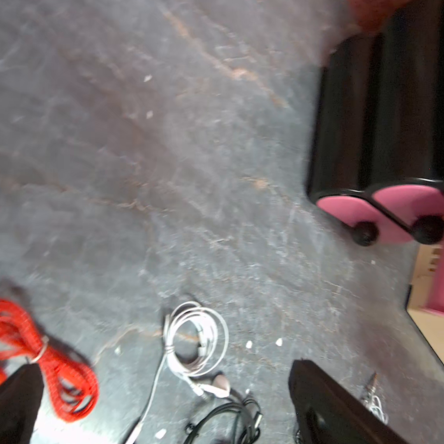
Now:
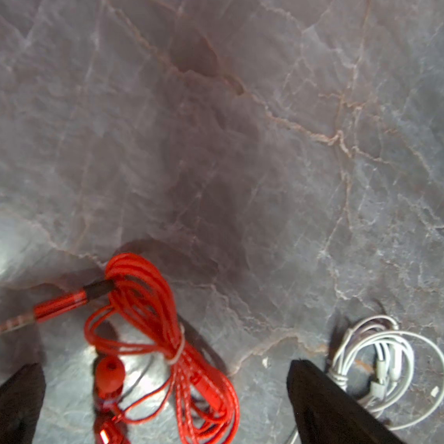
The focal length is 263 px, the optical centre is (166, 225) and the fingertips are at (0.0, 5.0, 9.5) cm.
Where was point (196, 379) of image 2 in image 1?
[58, 369]
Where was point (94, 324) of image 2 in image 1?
out of view
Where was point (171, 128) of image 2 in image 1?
[20, 218]
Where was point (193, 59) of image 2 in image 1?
[28, 177]
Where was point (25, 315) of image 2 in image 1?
out of view
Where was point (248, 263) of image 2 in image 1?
[90, 288]
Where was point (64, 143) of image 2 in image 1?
out of view
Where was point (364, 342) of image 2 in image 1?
[178, 322]
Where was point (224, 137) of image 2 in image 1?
[58, 216]
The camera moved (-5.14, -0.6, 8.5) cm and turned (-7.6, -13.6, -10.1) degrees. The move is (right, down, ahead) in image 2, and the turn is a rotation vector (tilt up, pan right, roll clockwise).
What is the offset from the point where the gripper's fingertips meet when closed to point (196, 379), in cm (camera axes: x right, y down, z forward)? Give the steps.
In image 1: (58, 369)
Lens distortion: small
Corrected for the turn = (58, 369) rotated by (7.6, 13.6, 10.1) degrees = (112, 305)
Disparity in x = 112 - 196 = -84 px
Pixels from centre = 112 - 166 = -54 px
Depth = (focal length · move right - pixels from centre · move ahead) / disparity = (263 · (-5.14) - (-54) · 8.5) / (-84) = (-1351.82 - (-459)) / (-84) = -892.82 / (-84) = 10.6 cm
Right of the camera ≈ 1.2 cm
Down from the camera ≈ 5.8 cm
Offset = (right, down, depth) - fingertips = (1.2, 5.8, 10.6) - (0.0, 5.0, 9.5) = (1.2, 0.8, 1.1) cm
Would the fingertips close on that exact spot? maybe
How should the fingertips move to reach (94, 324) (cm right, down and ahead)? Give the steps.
In image 1: out of view, so can't triangulate
Estimated depth ≈ 10.0 cm
Right of the camera ≈ -2.8 cm
Down from the camera ≈ 3.5 cm
Offset = (right, down, depth) - fingertips = (-2.8, 3.5, 10.0) - (0.0, 5.0, 9.5) = (-2.8, -1.5, 0.5) cm
Would the fingertips close on that exact spot? maybe
